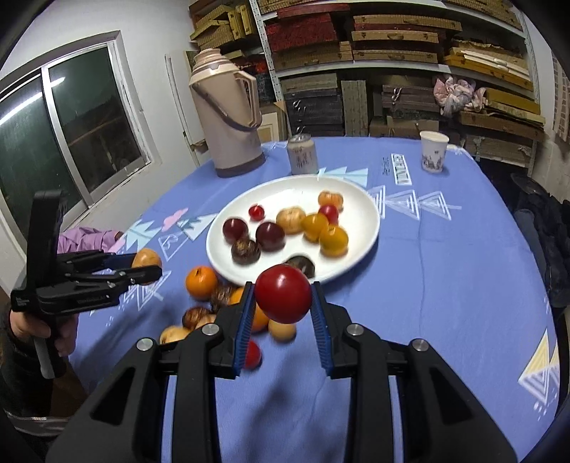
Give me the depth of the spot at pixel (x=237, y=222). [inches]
12.7 inches
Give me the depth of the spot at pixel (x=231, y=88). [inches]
18.3 inches
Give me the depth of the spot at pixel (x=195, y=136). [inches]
60.3 inches
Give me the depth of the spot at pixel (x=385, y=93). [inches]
40.3 inches
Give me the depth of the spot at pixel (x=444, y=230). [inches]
10.5 inches
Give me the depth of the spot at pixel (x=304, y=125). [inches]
55.4 inches
